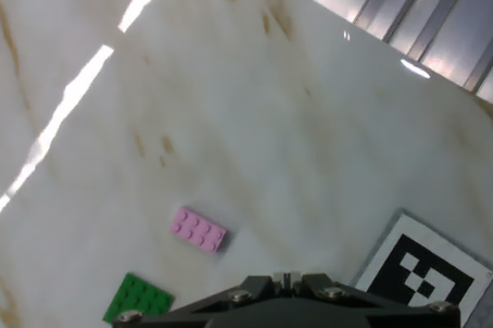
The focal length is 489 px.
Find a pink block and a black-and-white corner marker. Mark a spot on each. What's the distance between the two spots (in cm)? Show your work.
Pink block: at (200, 230), depth ≈ 29.4 cm
Black-and-white corner marker: at (424, 271), depth ≈ 29.6 cm
Difference across the image ≈ 13.7 cm
Depth difference = 29.6 - 29.4 = 0.2 cm
Total distance = √(difference across the image² + depth difference²) = √(13.7² + 0.2²) = 13.7 cm
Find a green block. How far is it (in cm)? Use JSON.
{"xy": [139, 298], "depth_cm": 29.9}
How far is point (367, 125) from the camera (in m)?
0.30
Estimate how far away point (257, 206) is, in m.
0.30
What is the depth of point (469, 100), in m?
0.30
